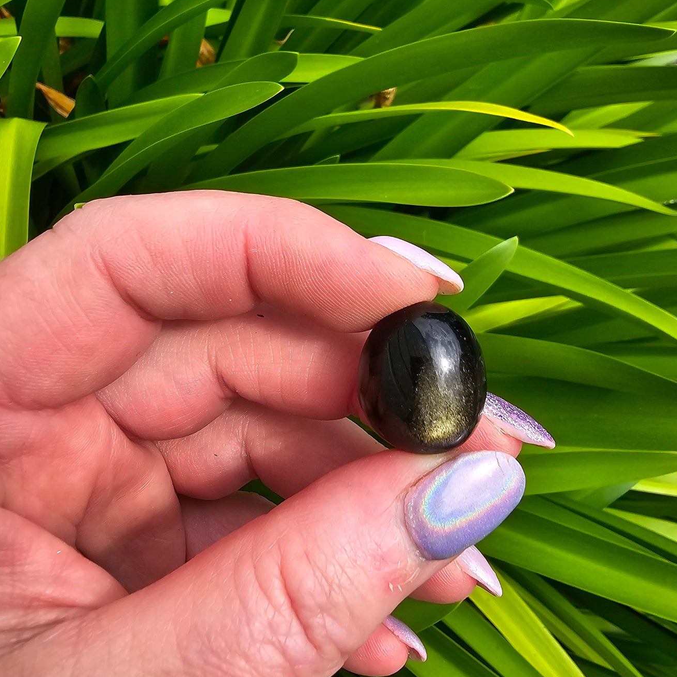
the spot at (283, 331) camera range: 16.8 centimetres.
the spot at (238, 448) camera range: 18.2 centimetres.
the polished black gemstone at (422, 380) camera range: 12.2 centimetres.
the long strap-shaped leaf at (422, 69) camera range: 16.5 centimetres.
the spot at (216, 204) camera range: 14.4 centimetres.
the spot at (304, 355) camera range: 16.5 centimetres.
